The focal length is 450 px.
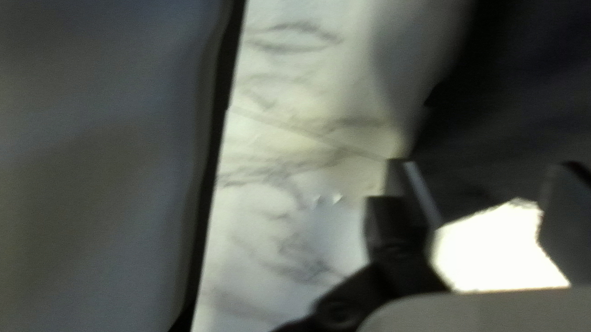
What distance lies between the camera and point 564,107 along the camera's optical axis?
0.265 m

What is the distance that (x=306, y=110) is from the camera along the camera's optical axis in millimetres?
320

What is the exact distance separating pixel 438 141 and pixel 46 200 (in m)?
0.226

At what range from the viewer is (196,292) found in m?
0.430

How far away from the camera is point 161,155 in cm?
31.8

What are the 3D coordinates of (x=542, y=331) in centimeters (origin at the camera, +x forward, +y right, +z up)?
(7.4, 4.0, -2.7)

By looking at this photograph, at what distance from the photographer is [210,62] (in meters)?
0.324

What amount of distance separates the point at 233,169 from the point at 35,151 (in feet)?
0.543

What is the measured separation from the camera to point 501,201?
0.991 ft

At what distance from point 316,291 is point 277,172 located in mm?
114

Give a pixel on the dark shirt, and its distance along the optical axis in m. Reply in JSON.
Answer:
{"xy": [559, 98], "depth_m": 0.265}

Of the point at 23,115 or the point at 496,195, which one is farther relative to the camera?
the point at 496,195

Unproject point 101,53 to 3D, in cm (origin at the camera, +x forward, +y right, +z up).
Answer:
(22.6, -9.3, 5.3)

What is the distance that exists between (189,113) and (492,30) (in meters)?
0.201

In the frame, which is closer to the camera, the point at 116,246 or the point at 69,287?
the point at 69,287

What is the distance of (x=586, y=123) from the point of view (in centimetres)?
26.3

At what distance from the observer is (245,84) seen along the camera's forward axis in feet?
1.064

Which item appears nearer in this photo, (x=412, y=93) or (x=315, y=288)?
(x=412, y=93)
